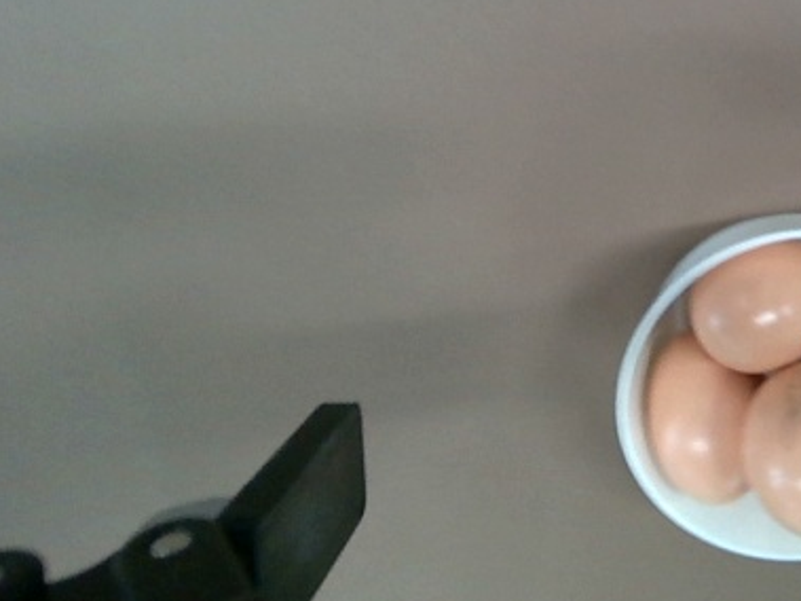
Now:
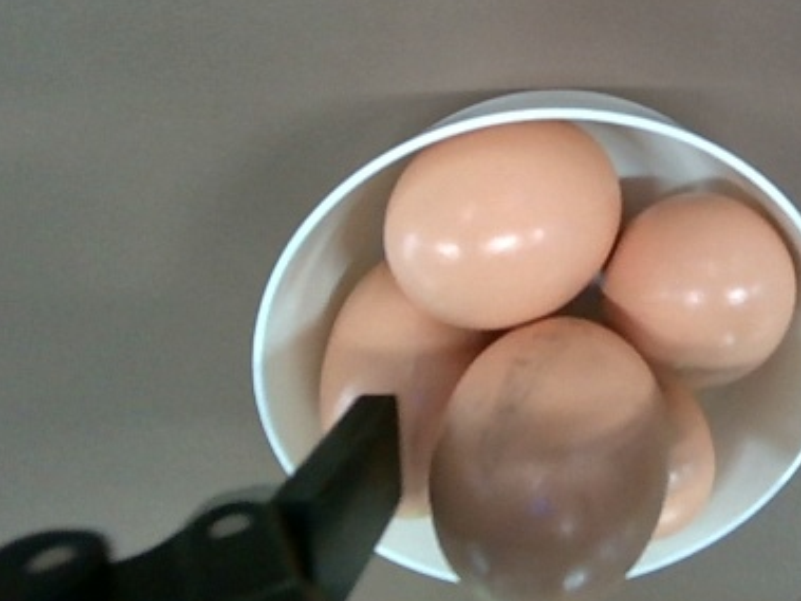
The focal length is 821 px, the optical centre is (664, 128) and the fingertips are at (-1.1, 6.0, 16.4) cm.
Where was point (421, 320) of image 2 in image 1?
[717, 373]
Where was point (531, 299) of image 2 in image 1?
[786, 351]
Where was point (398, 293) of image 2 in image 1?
[701, 356]
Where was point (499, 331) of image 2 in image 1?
[768, 373]
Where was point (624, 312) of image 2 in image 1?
out of view
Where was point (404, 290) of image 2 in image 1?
[709, 353]
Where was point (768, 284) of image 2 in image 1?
out of view
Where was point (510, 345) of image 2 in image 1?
[780, 381]
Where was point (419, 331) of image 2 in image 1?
[714, 380]
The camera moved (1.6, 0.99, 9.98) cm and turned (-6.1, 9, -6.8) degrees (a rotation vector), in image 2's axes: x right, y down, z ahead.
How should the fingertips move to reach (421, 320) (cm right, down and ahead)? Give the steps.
Match in image 1: (717, 373)
Lens distortion: small
With the camera's turn undone = (717, 373) rotated by (6.1, -9, 6.8) degrees = (564, 278)
Parallax in x = 564 - 421 = 143 px
Pixels from centre = 564 - 664 = -100 px
Depth = (focal length * move right - pixels from centre * move ahead) / parallax = (821 * 1.6 - (-100) * 9.98) / 143 = (1313.6 - (-998)) / 143 = 2311.6 / 143 = 16.2 cm
Right of the camera = (x - centre x) * depth / focal length = (421 - 664) * 16.2 / 821 = -4.8 cm
Down from the camera = (y - centre y) * depth / focal length = (320 - 128) * 16.2 / 821 = 3.8 cm
From the fingertips = (right, down, depth) - fingertips = (-4.8, 3.8, 16.2) - (-1.1, 6.0, 16.4) = (-3.7, -2.2, -0.2) cm
Is that point where the fingertips would close? no
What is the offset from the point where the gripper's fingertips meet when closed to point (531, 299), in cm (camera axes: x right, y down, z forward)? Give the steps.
Match in image 1: (786, 351)
Lens distortion: small
With the camera's turn undone = (786, 351) rotated by (6.1, -9, 6.8) degrees = (634, 263)
Parallax in x = 634 - 531 = 103 px
Pixels from centre = 634 - 664 = -30 px
Depth = (focal length * move right - pixels from centre * move ahead) / parallax = (821 * 1.6 - (-30) * 9.98) / 103 = (1313.6 - (-299.4)) / 103 = 1613 / 103 = 15.7 cm
Right of the camera = (x - centre x) * depth / focal length = (531 - 664) * 15.7 / 821 = -2.5 cm
Down from the camera = (y - centre y) * depth / focal length = (299 - 128) * 15.7 / 821 = 3.3 cm
From the fingertips = (right, down, depth) - fingertips = (-2.5, 3.3, 15.7) - (-1.1, 6.0, 16.4) = (-1.4, -2.7, -0.7) cm
Is that point where the fingertips would close? no
